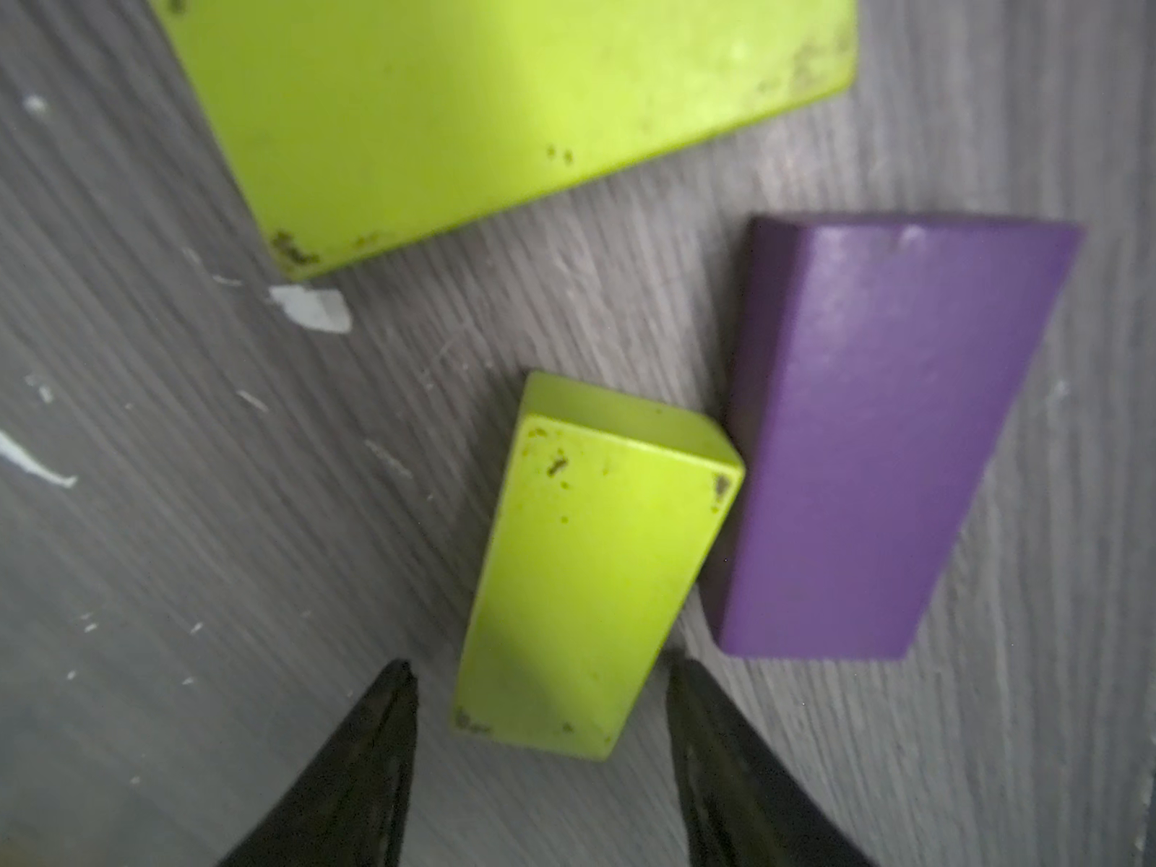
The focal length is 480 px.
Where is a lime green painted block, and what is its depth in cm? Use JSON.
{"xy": [626, 471], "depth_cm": 6.3}
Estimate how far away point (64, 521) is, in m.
0.088
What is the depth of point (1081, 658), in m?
0.092
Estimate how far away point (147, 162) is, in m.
0.064
